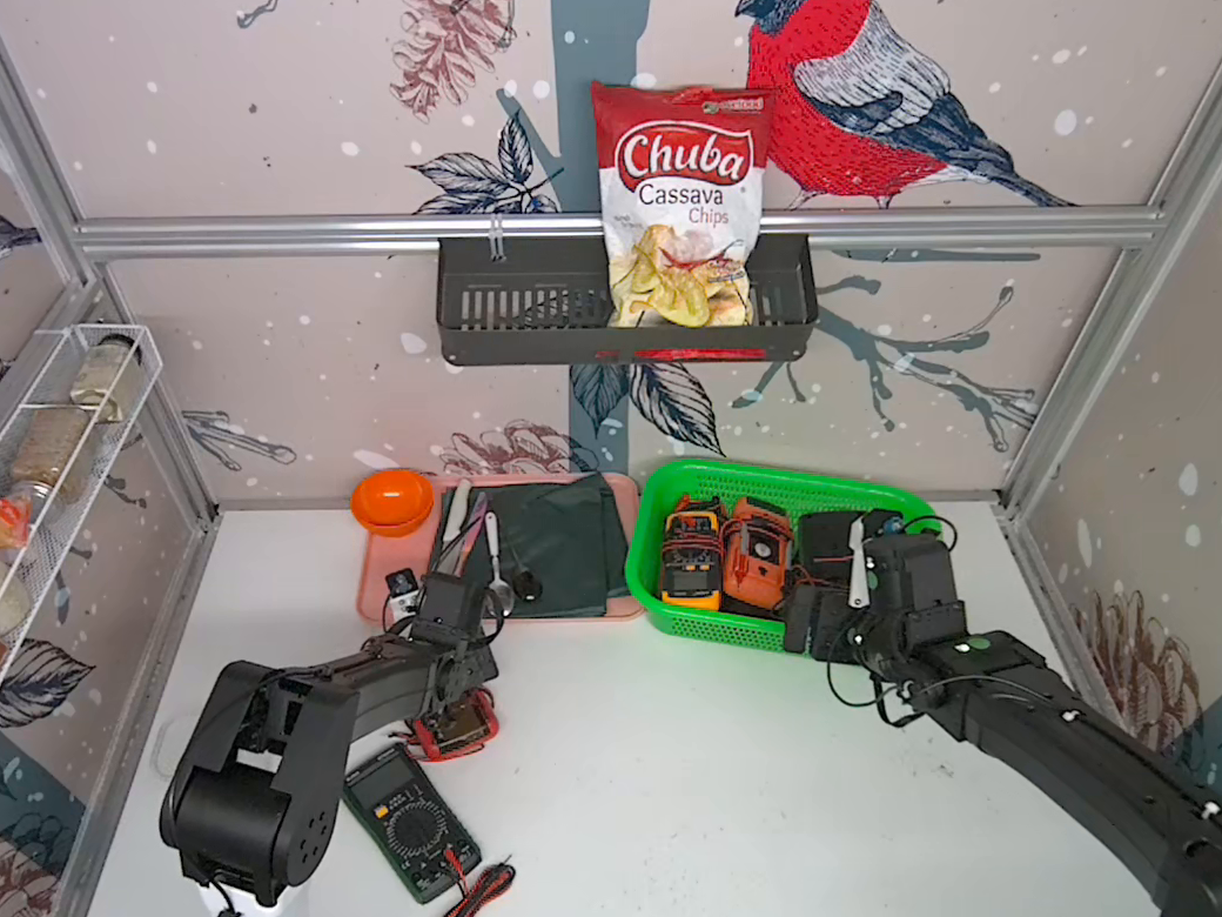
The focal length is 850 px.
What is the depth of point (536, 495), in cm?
122.9
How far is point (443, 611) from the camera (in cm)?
82.8
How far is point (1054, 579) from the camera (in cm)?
119.7
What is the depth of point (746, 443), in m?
1.22
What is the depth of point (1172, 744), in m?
0.97
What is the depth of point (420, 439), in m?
1.21
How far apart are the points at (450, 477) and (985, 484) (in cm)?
78.7
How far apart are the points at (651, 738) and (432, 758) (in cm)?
24.8
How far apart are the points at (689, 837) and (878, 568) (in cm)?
38.2
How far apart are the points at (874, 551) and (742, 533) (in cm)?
38.5
